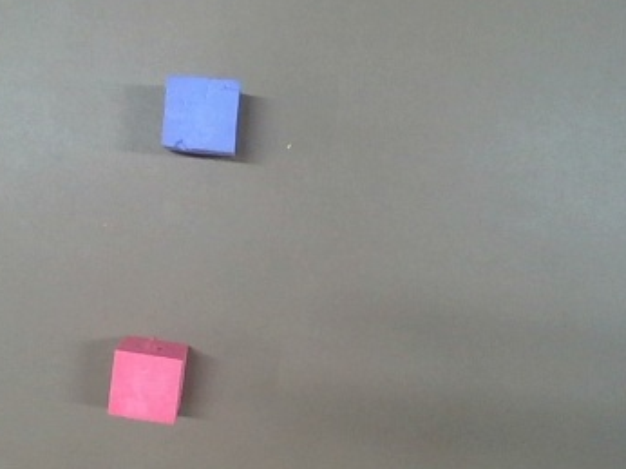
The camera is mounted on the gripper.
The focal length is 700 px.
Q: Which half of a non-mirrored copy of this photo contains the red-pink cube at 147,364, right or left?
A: left
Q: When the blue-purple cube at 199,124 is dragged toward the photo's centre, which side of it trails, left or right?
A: left
